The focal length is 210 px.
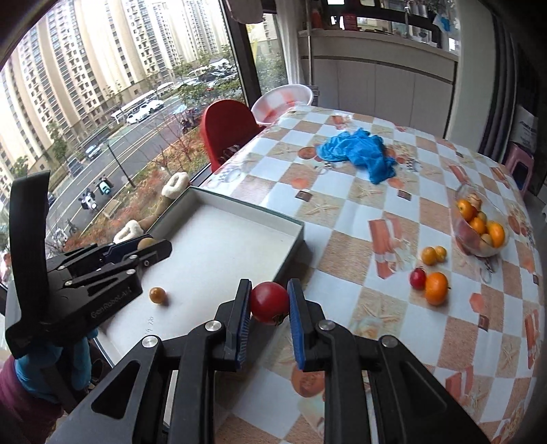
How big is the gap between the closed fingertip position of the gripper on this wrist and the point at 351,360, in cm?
7.7

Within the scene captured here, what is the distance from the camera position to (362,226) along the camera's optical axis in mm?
275

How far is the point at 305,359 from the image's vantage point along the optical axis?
0.214 feet

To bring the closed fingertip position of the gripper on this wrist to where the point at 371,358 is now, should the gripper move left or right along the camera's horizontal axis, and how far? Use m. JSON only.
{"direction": "right", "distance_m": 0.037}

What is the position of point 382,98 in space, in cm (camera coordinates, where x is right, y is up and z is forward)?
(81.4, 96.2, 110.7)

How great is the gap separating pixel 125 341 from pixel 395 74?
174.2cm

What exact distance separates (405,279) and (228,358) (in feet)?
0.779

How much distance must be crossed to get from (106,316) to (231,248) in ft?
0.656

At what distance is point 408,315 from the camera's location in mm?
189

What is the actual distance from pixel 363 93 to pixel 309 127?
45.93 inches

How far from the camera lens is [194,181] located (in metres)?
1.060

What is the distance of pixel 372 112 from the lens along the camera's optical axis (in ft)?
4.090

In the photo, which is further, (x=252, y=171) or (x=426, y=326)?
(x=252, y=171)

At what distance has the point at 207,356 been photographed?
0.062 meters

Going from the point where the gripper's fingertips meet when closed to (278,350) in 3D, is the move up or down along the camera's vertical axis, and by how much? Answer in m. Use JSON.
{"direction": "down", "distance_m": 0.088}

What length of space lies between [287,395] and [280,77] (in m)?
1.934

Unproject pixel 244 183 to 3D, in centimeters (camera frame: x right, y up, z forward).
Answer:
(-4.3, 8.9, 37.2)

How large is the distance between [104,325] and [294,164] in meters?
0.440

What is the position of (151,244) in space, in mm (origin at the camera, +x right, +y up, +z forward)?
(-106, -10, 170)

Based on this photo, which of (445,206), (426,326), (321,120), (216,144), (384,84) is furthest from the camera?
(384,84)

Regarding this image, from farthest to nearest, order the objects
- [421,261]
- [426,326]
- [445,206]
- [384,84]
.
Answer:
[384,84] → [445,206] → [421,261] → [426,326]

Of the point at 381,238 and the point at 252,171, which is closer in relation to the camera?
the point at 381,238

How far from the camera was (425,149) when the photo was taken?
369mm

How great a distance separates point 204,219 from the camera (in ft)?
1.068

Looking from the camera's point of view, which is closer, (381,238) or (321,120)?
(381,238)

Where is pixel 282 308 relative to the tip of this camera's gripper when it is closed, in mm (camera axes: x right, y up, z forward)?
(6, -3, -25)

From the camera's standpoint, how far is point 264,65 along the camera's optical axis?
1172 millimetres
